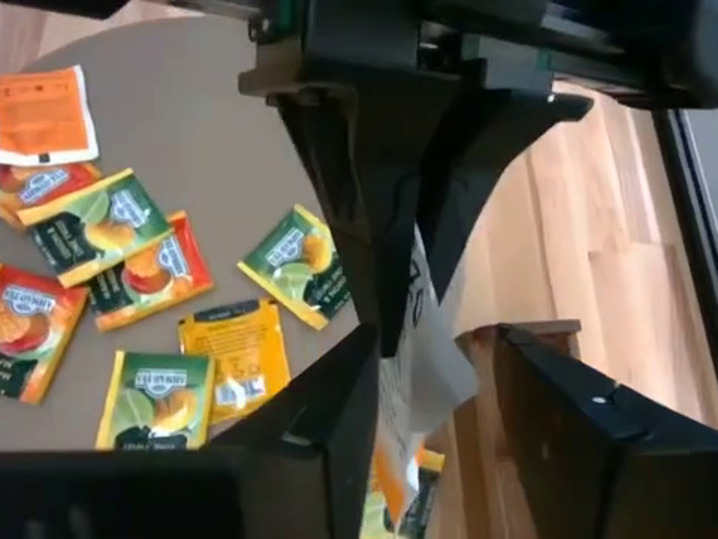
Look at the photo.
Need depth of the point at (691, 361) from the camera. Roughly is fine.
37 centimetres or so.
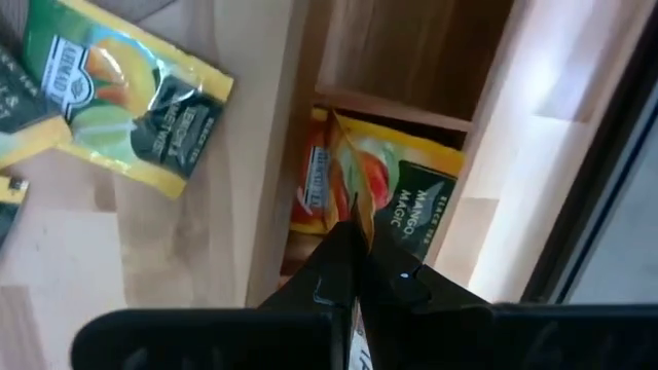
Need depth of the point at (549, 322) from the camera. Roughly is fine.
4 centimetres or so.
